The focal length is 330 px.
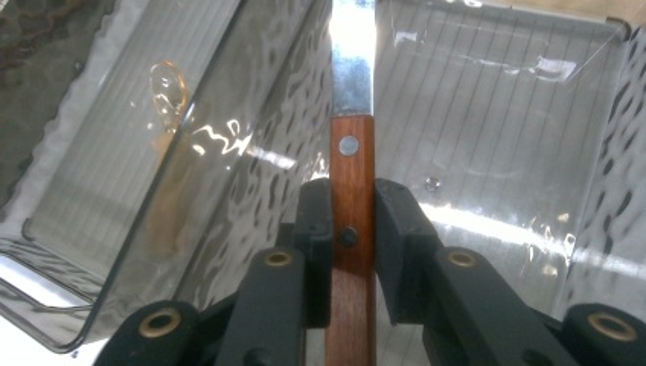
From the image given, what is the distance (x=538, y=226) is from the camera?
0.17 metres

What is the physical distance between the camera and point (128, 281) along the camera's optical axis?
138 millimetres

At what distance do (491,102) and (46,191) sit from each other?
12.23 inches

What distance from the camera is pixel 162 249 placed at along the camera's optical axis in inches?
6.03

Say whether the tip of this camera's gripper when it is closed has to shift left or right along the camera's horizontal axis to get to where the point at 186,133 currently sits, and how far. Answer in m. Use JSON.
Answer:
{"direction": "left", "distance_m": 0.068}

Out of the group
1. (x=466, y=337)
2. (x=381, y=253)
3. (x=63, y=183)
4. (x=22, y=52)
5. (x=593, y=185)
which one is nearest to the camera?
(x=466, y=337)

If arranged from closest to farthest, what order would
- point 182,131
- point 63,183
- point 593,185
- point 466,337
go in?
point 466,337 → point 182,131 → point 593,185 → point 63,183

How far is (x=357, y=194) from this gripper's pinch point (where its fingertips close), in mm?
30

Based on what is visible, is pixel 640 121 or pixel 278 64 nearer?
pixel 640 121

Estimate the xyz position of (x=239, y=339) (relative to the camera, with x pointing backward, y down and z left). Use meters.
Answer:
(-0.049, 0.023, 0.012)

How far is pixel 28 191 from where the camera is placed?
23.9cm

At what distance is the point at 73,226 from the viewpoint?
0.23 metres

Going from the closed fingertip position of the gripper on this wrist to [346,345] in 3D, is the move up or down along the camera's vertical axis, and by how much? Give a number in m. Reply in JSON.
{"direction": "down", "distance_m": 0.033}

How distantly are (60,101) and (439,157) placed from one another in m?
0.27

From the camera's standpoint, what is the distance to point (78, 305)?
6.55 inches

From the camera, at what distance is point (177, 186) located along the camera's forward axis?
5.84 inches

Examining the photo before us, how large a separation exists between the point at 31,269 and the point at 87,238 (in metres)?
0.04

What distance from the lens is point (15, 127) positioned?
0.711ft

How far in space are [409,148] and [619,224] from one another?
0.10 metres

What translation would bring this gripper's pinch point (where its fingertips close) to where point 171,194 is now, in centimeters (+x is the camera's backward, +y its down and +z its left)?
(-3.4, -0.1, 7.6)

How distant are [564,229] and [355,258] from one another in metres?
0.15

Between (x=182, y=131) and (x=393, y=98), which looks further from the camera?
(x=393, y=98)

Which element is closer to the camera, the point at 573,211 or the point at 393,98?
the point at 573,211

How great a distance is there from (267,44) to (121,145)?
0.14 m

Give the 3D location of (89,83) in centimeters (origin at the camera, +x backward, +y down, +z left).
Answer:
(-25.2, -7.6, 17.9)

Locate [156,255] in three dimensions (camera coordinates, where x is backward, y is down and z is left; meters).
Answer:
(-0.150, 0.033, 0.076)

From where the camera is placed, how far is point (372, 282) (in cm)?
8.3
